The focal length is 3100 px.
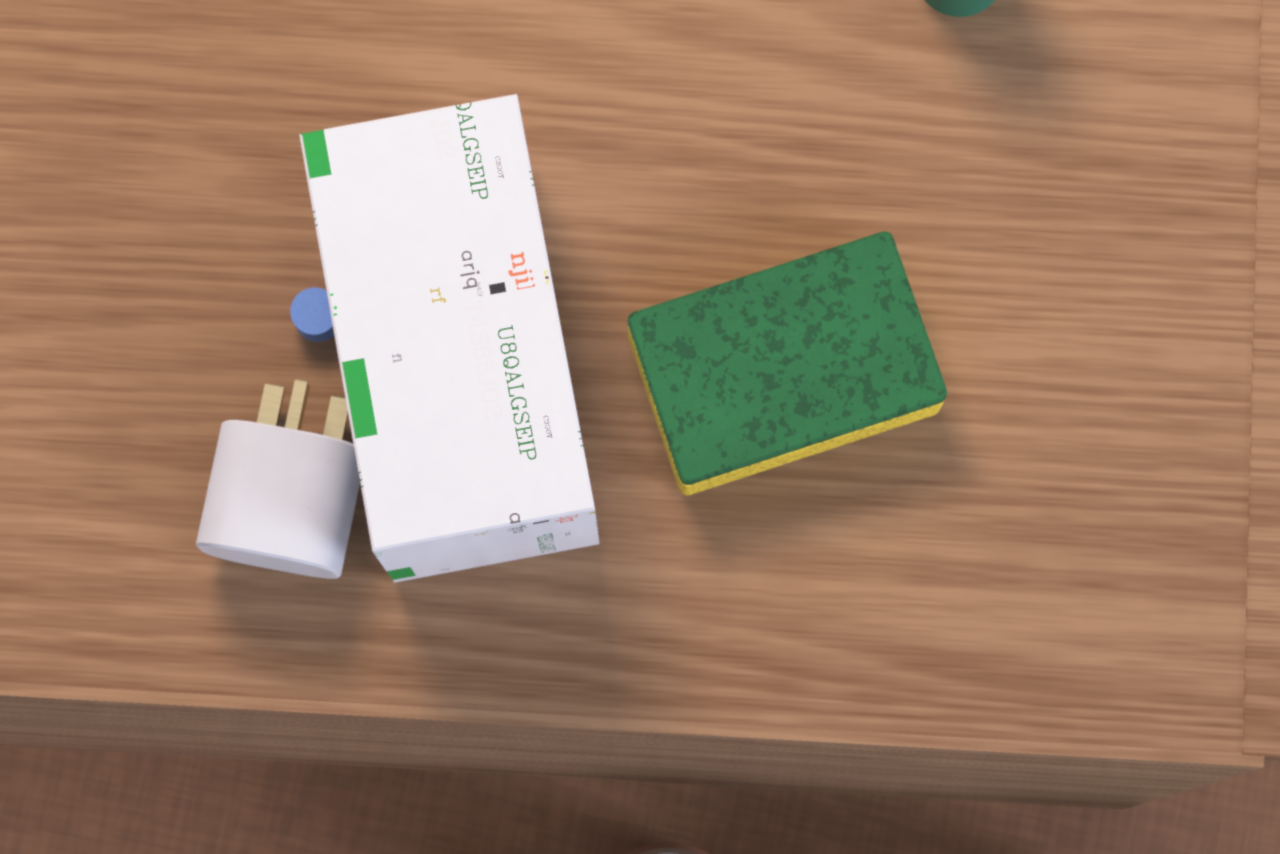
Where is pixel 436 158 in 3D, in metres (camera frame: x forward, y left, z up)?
(0.951, 0.062, 0.082)

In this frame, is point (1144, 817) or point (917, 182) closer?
point (917, 182)

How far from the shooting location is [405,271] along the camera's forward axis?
37.20 inches

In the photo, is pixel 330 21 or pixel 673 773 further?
pixel 673 773

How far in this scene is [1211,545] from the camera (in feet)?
3.320

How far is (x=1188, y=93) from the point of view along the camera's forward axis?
1037 millimetres

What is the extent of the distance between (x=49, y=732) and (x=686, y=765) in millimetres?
246

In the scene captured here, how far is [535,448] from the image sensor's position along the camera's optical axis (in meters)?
0.936

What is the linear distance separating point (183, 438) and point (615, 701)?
0.166 metres

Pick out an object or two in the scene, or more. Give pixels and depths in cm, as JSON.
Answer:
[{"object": "plug", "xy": [282, 489], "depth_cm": 97.5}, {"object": "cap", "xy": [312, 315], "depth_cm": 101.3}]

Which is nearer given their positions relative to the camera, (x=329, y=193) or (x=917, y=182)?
(x=329, y=193)

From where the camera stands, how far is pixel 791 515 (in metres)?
1.014

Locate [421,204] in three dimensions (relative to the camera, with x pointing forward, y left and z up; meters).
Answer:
(0.948, 0.067, 0.068)

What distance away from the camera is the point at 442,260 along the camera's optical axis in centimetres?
94.5

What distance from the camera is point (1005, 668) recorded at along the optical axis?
1.005 m

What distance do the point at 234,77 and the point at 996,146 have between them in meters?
0.256

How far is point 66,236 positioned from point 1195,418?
1.241 ft

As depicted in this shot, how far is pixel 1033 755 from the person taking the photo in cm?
100.8
